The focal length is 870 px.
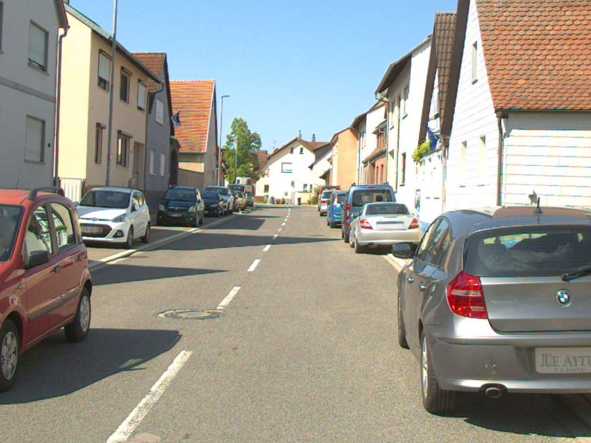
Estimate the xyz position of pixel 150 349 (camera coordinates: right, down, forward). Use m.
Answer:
(-1.47, 1.23, 8.83)

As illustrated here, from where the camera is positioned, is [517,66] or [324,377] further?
[517,66]

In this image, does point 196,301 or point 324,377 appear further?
point 196,301

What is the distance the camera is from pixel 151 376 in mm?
7447

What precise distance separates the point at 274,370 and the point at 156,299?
212 inches

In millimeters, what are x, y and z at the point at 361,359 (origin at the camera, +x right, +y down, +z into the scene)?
(635, 1269, 8389)

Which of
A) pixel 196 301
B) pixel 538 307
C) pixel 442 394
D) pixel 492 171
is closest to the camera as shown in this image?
pixel 538 307

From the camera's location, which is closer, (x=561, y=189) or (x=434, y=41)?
(x=561, y=189)

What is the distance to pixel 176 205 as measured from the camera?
35855mm

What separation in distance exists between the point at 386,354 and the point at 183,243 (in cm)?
1813

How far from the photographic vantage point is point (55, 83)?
28.8m

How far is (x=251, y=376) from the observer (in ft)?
25.2

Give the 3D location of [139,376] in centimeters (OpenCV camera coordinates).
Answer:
(-135, 127, 750)

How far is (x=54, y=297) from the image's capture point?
25.8ft

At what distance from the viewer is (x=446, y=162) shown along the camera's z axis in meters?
27.3

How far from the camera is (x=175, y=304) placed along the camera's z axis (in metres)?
12.1

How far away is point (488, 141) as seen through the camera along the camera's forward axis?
69.0 feet

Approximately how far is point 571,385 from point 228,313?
20.6 feet

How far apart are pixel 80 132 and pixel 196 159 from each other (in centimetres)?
4197

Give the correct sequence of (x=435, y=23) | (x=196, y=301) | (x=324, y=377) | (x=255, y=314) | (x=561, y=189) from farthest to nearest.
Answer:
(x=435, y=23) > (x=561, y=189) > (x=196, y=301) > (x=255, y=314) > (x=324, y=377)

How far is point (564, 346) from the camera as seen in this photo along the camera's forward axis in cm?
563

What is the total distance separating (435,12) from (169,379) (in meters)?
25.1

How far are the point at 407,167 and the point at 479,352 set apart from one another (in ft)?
105
